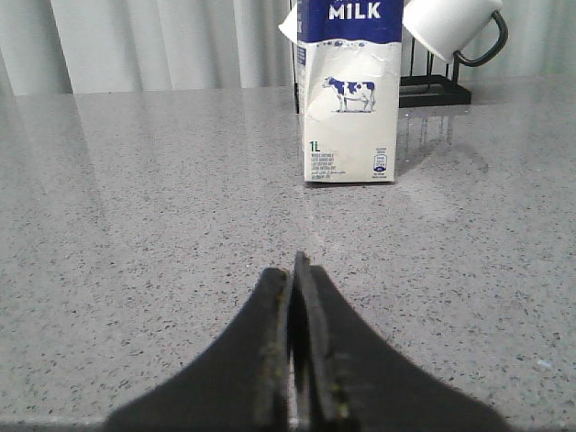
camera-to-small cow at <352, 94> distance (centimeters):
33.4
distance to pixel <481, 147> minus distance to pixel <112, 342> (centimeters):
21.0
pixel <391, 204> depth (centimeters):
33.8
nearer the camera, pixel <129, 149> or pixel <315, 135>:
pixel <315, 135>
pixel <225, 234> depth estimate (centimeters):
31.3
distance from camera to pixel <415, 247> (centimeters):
28.5
